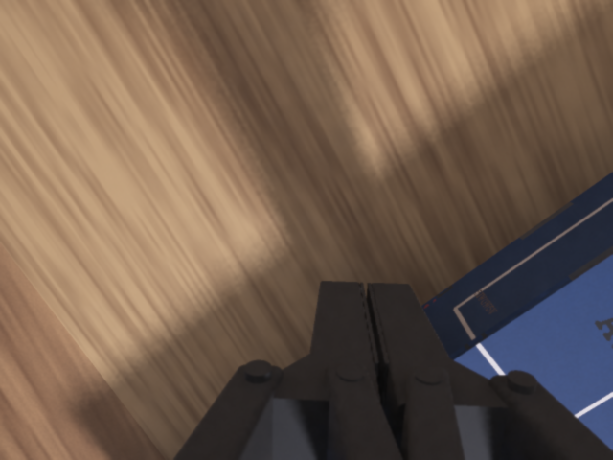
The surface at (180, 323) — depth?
Approximately 14.3 cm
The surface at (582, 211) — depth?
Approximately 12.5 cm
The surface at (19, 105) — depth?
Approximately 12.5 cm
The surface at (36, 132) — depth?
Approximately 12.7 cm
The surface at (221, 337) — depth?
Approximately 14.4 cm
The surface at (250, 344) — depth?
Approximately 14.5 cm
